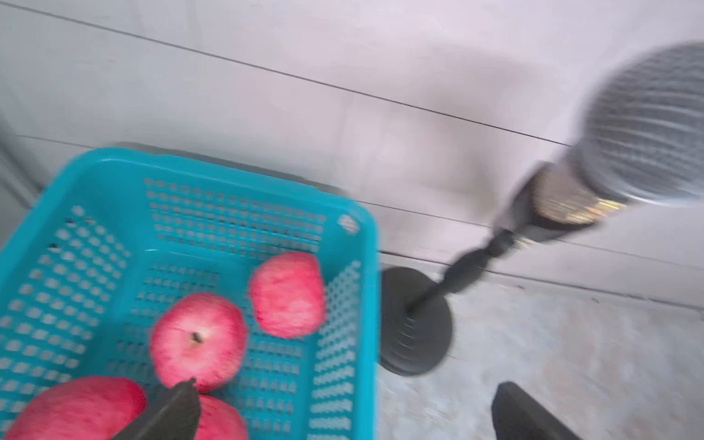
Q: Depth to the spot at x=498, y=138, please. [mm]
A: Approximately 258 mm
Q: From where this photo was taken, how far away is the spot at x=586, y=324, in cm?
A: Approximately 40.4 cm
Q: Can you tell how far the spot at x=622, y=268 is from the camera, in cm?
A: Approximately 40.2 cm
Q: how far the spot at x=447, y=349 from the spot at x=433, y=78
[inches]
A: Approximately 10.0 in
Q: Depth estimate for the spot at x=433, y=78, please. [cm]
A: Approximately 22.0 cm
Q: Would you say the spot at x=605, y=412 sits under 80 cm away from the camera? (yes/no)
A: Yes
